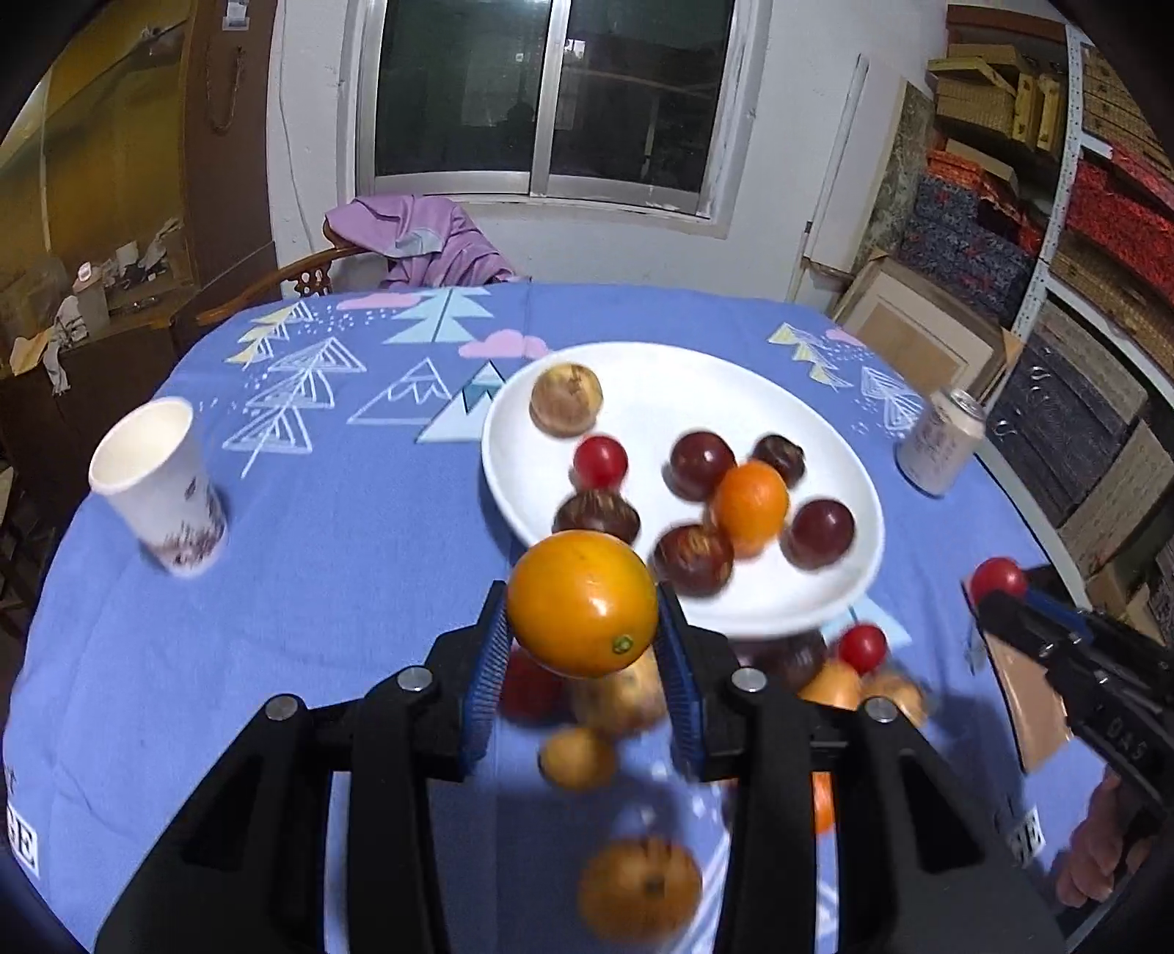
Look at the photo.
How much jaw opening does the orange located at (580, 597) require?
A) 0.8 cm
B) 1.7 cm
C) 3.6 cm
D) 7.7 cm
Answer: C
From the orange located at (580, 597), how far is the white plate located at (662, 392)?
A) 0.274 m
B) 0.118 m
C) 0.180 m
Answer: A
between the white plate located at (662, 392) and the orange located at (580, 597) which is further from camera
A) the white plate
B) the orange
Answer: A
